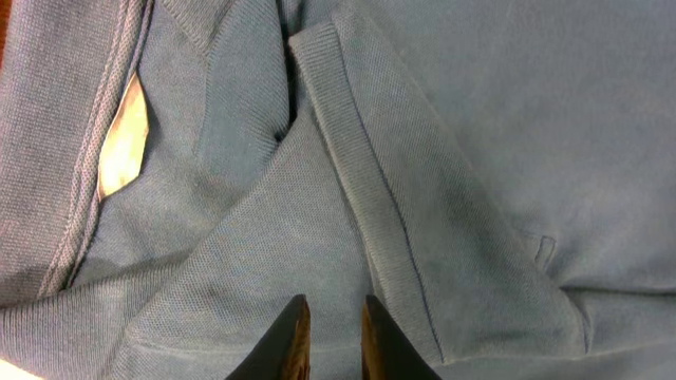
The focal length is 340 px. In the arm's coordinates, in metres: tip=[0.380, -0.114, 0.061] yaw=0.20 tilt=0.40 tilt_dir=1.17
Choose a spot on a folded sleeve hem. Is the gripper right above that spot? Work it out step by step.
Folded sleeve hem: pixel (359, 179)
Where the gripper would land: (307, 251)
Error right in the picture ≈ 0.024 m
Error up in the picture ≈ 0.031 m
Picture right, in the arm's axes = (cos(yaw), sin(yaw)) = (cos(0.20), sin(0.20)) = (0.980, 0.199)
Picture up, in the arm's axes = (-sin(yaw), cos(yaw)) = (-0.199, 0.980)
Move = error right × picture right + error up × picture up = 0.024 × (0.980, 0.199) + 0.031 × (-0.199, 0.980) = (0.017, 0.035) m
New position = tip + move = (0.380, -0.114) + (0.017, 0.035) = (0.397, -0.079) m
Distance to move = √(0.017² + 0.035²) = 0.039 m
Lined up (within 0.02 m)? 0.039 ≥ 0.02, so no
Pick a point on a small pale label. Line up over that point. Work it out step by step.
Small pale label: pixel (121, 137)
Where the gripper would land: (307, 251)
Error right in the picture ≈ -0.072 m
Error up in the picture ≈ 0.048 m
Picture right, in the arm's axes = (cos(yaw), sin(yaw)) = (cos(0.20), sin(0.20)) = (0.980, 0.199)
Picture up, in the arm's axes = (-sin(yaw), cos(yaw)) = (-0.199, 0.980)
Move = error right × picture right + error up × picture up = -0.072 × (0.980, 0.199) + 0.048 × (-0.199, 0.980) = (-0.080, 0.033) m
New position = tip + move = (0.380, -0.114) + (-0.080, 0.033) = (0.300, -0.081) m
Distance to move = √((-0.080)² + 0.033²) = 0.087 m
Lined up before moving (within 0.02 m)? 0.087 ≥ 0.02, so no
